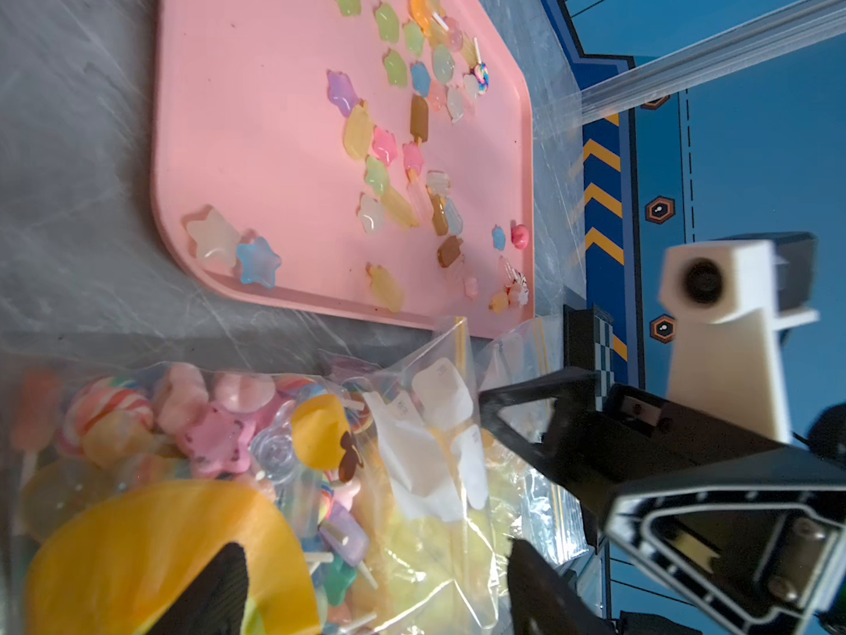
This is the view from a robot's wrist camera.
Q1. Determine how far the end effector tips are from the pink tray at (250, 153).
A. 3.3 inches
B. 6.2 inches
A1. B

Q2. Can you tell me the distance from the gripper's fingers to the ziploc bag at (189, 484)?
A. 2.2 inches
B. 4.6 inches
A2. A

